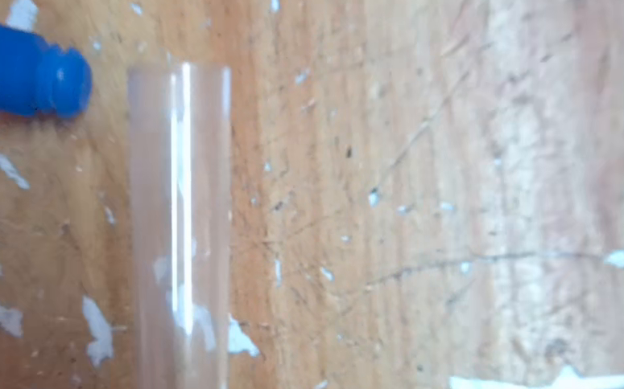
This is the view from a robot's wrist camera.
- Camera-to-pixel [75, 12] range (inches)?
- The camera is 4.3 inches from pixel [75, 12].
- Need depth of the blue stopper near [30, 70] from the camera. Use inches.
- It's 3.9 inches away.
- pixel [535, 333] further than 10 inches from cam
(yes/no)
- No
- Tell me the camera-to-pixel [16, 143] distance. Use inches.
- About 4.3 inches from the camera.
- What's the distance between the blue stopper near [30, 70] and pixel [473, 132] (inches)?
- They're about 3.4 inches apart.
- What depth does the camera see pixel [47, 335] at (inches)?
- The depth is 4.3 inches.
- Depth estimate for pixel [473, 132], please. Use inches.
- Approximately 4.5 inches.
